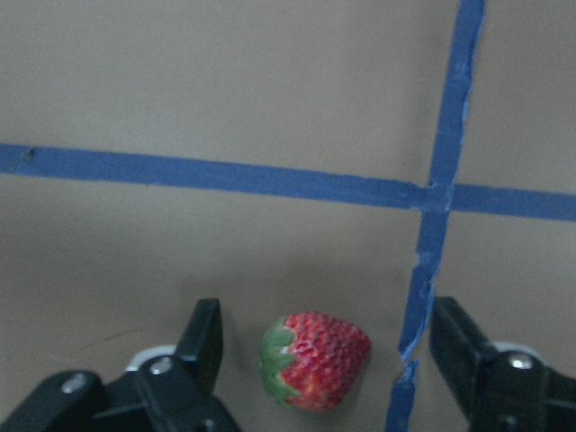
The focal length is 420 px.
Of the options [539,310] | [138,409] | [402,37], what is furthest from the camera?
[539,310]

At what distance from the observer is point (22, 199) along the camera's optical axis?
0.140m

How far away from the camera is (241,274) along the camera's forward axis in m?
0.150

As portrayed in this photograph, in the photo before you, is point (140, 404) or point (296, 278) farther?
point (296, 278)

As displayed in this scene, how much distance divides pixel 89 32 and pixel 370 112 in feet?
0.303

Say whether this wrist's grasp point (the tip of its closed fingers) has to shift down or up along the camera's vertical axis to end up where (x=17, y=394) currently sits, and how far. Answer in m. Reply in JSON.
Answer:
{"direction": "down", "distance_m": 0.028}

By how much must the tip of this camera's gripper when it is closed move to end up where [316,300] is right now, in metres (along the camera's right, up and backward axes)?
(-0.004, 0.008, 0.006)

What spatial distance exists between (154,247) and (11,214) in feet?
0.158

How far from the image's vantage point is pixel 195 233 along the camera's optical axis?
146 millimetres

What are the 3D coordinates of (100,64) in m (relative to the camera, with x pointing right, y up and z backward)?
(-0.062, 0.048, -0.133)

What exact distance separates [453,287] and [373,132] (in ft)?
0.212

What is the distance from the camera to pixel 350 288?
0.502 feet

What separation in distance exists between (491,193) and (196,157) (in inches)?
4.07

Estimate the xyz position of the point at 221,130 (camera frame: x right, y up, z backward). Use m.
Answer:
(-0.024, 0.028, -0.139)

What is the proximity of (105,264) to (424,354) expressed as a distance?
12.1 cm

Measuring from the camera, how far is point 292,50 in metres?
0.135

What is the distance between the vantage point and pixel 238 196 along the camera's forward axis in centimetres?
14.4

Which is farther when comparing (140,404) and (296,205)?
(296,205)

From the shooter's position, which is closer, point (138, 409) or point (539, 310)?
point (138, 409)

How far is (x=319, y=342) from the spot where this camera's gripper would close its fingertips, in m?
0.022

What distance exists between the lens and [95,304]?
0.149m

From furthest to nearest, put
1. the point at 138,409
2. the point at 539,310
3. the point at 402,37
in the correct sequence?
the point at 539,310 → the point at 402,37 → the point at 138,409

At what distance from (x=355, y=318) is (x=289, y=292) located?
26 mm

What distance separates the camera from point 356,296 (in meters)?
0.154

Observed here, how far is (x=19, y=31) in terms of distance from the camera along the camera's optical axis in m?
0.129

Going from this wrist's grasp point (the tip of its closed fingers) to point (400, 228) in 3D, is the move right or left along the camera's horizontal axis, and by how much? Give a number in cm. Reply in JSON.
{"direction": "right", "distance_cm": 2.6}

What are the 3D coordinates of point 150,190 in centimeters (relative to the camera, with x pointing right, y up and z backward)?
(-4.9, 0.8, -14.2)
